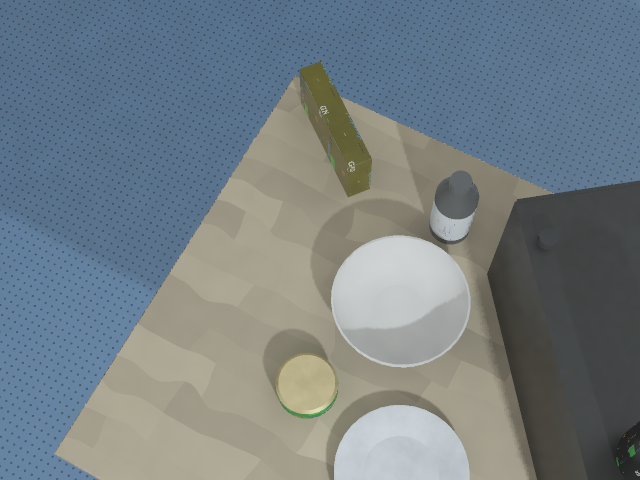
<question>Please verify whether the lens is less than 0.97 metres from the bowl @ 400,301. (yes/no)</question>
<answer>No.</answer>
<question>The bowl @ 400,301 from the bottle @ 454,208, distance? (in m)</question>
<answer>0.16 metres.</answer>
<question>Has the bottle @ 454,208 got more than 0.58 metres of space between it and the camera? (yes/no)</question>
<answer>Yes.</answer>
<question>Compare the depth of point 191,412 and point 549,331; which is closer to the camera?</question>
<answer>Point 549,331.</answer>
